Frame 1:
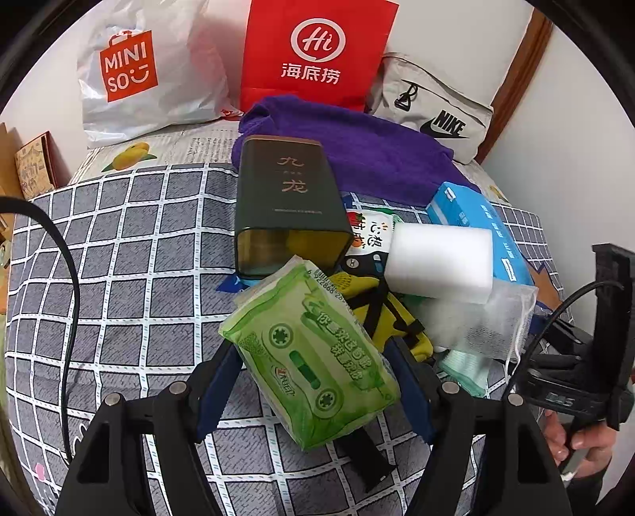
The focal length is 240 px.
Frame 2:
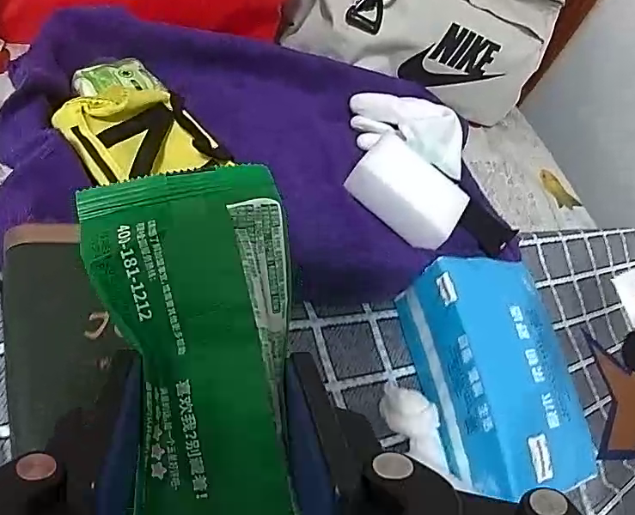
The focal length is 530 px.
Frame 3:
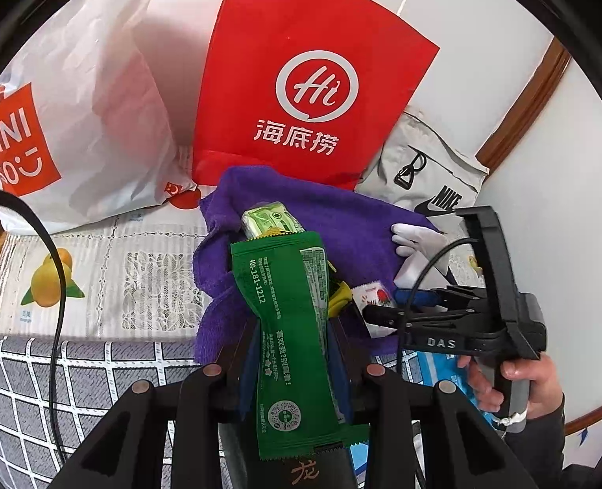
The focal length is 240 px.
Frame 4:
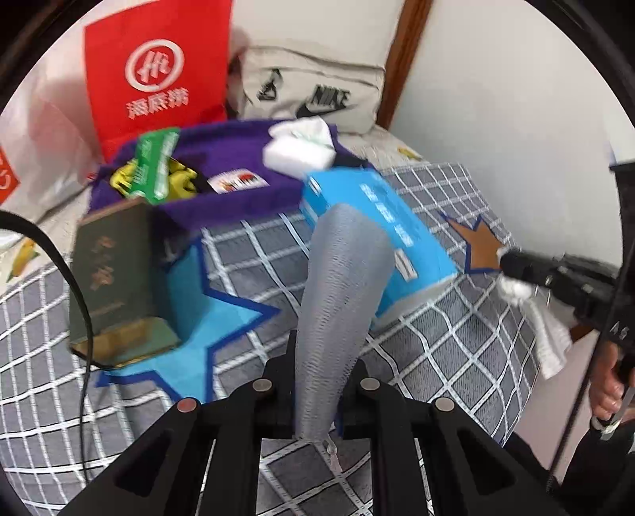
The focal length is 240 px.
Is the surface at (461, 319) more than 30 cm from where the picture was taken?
no
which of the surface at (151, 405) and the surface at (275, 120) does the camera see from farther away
The surface at (275, 120) is farther.
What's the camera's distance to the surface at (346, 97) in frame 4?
The surface at (346, 97) in frame 4 sits about 38.2 cm away.
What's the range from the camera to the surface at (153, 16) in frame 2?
About 35.3 cm from the camera.
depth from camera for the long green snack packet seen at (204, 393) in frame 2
It's 11.6 cm away.
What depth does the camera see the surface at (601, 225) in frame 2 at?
Around 73.0 cm.
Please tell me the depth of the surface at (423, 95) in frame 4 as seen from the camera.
Close to 50.7 cm.
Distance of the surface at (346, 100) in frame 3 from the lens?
I'd estimate 22.5 cm.
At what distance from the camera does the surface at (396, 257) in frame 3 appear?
Somewhere near 33.8 cm.
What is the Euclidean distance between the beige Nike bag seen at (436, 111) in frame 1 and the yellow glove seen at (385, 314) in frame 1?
I'd say 44.6 cm.
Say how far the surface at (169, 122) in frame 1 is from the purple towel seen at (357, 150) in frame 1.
Roughly 29.3 cm in a straight line.
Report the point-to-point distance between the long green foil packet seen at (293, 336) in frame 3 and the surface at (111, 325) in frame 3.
Approximately 16.4 cm.
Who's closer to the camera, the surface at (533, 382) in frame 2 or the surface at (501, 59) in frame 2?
I'd say the surface at (533, 382) in frame 2.
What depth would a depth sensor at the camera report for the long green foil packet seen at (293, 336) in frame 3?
11.5 cm from the camera.
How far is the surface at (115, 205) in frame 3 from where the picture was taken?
About 18.1 cm.
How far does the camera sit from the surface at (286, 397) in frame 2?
Approximately 11.9 cm.
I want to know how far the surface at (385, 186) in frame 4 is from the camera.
23.9 cm from the camera.
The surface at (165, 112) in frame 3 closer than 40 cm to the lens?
yes
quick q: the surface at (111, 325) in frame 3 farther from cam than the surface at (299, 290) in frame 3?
yes
